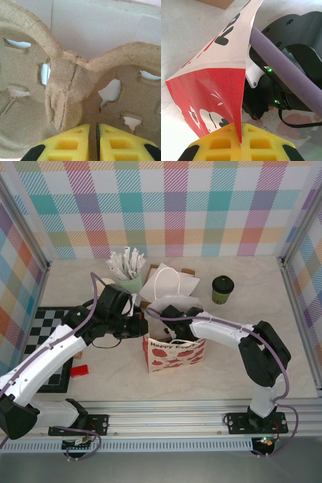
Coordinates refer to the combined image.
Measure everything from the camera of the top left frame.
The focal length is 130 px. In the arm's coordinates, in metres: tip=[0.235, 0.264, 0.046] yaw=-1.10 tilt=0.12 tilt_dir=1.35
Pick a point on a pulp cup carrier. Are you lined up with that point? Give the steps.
Pulp cup carrier: at (137, 94)
Going straight down, the gripper lands at: (96, 110)
Gap right in the image ~ 0.034 m
Gap up in the image ~ 0.014 m
Image right, in the arm's axes = (cos(yaw), sin(yaw)) = (cos(-1.10), sin(-1.10)) = (0.454, -0.891)
Image up, in the arm's axes = (-sin(yaw), cos(yaw)) = (0.891, 0.454)
Move = gap right * image right + gap up * image up = 0.034 * (0.454, -0.891) + 0.014 * (0.891, 0.454) = (0.028, -0.024) m
Goal = tip + move = (0.235, 0.264) + (0.028, -0.024) = (0.263, 0.240) m
Distance to move = sqrt(0.028**2 + (-0.024)**2) = 0.037 m
Lined up (within 0.02 m)? 0.037 >= 0.02, so no
